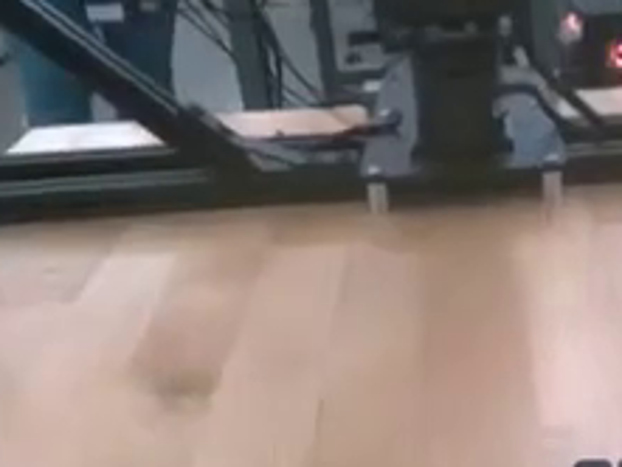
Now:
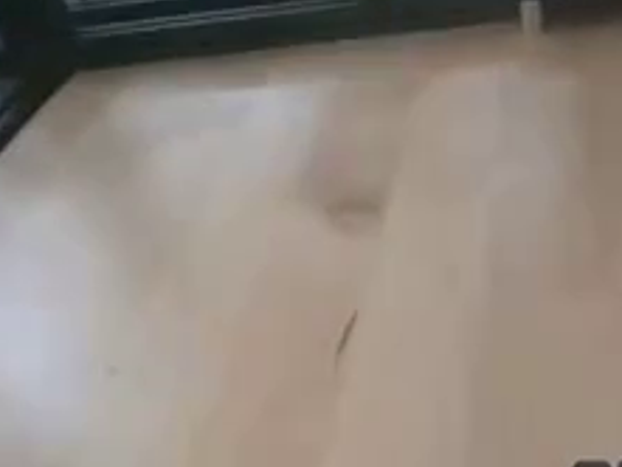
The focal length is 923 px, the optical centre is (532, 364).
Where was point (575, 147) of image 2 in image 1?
[408, 328]
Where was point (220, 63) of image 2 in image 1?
[69, 227]
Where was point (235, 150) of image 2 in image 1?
[72, 319]
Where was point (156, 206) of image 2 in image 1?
out of view
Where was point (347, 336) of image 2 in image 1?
out of view
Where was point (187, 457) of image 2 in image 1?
out of view
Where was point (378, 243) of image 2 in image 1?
[206, 422]
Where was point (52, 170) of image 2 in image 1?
out of view
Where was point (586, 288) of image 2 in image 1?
out of view
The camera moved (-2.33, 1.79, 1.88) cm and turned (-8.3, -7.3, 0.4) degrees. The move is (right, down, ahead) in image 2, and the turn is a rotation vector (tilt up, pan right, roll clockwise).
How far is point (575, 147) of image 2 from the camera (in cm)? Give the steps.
In image 1: (408, 328)
Lens distortion: small
Corrected for the turn = (408, 328) rotated by (8.3, 7.3, -0.4) degrees = (525, 194)
Disparity in x = 525 - 575 = -50 px
Pixels from centre = 525 - 532 = -7 px
Depth = (focal length * move right - pixels from centre * move ahead) / disparity = (923 * (-2.33) - (-7) * 1.88) / (-50) = (-2150.59 - (-13.16)) / (-50) = -2137.43 / (-50) = 42.7 cm
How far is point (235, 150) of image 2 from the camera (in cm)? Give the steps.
In image 1: (72, 319)
Lens distortion: small
Corrected for the turn = (72, 319) rotated by (8.3, 7.3, -0.4) degrees = (204, 192)
Disparity in y = 192 - 150 = 42 px
Pixels from centre = 192 - 364 = -172 px
Depth = (focal length * move down - pixels from centre * move ahead) / disparity = (923 * 1.79 - (-172) * 1.88) / 42 = (1652.17 - (-323.36)) / 42 = 1975.53 / 42 = 47.0 cm
